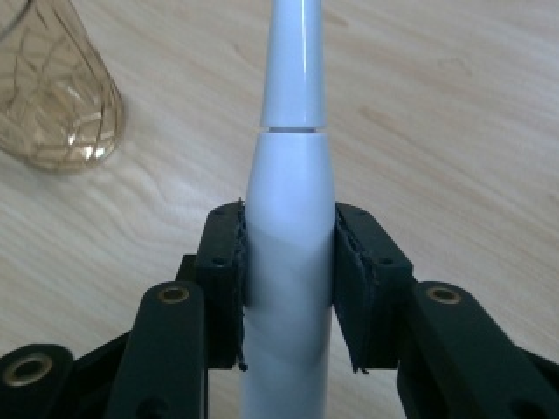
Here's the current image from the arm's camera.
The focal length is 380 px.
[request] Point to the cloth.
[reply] Not in the image.
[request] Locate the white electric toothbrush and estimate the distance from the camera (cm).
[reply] (287, 175), 8.7 cm
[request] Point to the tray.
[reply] Can't see any tray.
